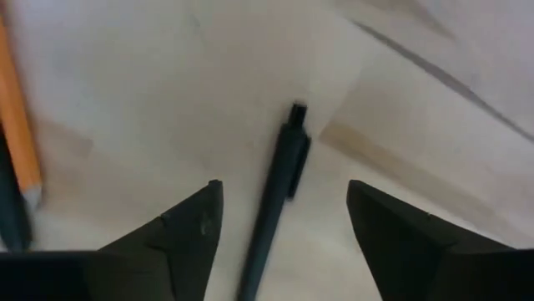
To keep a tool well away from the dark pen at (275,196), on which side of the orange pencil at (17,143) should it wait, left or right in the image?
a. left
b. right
a
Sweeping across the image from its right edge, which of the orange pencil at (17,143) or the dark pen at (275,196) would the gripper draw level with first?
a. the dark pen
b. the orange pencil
a
